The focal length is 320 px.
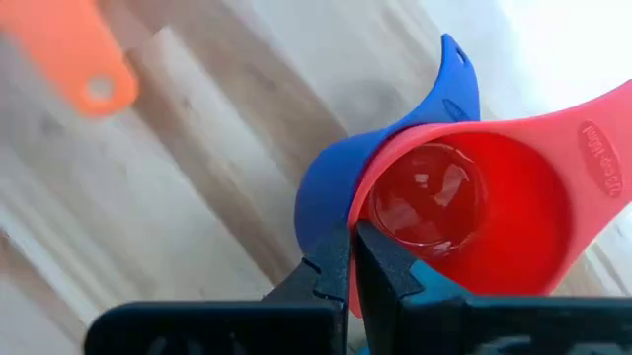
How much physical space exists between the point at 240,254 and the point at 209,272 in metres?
0.02

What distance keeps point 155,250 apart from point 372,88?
15.6 cm

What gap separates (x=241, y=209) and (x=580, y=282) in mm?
227

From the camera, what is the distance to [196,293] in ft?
0.58

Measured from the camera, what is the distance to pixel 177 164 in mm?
177

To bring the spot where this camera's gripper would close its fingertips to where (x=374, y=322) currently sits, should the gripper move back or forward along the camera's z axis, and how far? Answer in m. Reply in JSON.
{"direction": "back", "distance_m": 0.032}

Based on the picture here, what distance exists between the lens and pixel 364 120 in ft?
0.64

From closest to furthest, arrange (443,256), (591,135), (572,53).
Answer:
1. (591,135)
2. (443,256)
3. (572,53)

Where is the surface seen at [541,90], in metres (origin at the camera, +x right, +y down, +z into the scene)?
(0.146, -0.059, 0.212)

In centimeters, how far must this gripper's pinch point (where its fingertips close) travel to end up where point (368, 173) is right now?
2.3

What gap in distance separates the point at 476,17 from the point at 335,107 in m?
0.11

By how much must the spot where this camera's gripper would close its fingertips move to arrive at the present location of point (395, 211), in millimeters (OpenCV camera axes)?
(20, -5, 25)

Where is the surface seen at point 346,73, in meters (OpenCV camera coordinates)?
(0.015, -0.063, 0.192)

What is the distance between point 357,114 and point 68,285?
185mm

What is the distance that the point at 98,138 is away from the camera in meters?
0.17

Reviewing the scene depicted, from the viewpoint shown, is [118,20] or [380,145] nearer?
[380,145]

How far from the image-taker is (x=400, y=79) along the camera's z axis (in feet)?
0.65

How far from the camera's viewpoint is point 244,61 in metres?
0.18

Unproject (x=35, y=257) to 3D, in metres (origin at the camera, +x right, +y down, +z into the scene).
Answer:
(-0.150, 0.042, 0.166)

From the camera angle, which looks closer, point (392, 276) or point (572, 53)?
point (392, 276)

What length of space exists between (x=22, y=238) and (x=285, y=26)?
183 millimetres

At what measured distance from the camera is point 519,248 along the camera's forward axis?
115mm

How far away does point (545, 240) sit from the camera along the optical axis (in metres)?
0.11

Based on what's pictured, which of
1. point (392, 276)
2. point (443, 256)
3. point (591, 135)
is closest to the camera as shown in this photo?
point (392, 276)

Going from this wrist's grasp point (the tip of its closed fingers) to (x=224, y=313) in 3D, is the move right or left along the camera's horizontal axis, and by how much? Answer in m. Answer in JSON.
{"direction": "left", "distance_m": 0.021}

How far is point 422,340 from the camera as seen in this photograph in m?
0.05
